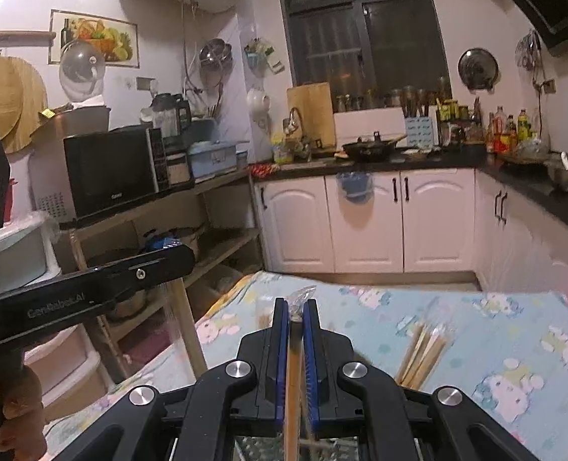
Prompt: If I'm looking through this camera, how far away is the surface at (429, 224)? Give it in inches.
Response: Its depth is about 60.5 inches.

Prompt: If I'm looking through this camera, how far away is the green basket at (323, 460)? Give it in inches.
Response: Its depth is about 9.3 inches.

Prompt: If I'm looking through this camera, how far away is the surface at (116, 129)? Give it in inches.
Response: Its depth is about 36.9 inches.

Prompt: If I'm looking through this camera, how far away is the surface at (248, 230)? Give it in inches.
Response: Its depth is about 72.9 inches.

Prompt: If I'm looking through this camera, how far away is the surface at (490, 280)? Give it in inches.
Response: Its depth is about 46.7 inches.

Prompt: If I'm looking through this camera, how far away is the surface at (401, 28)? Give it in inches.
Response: Its depth is about 69.8 inches.

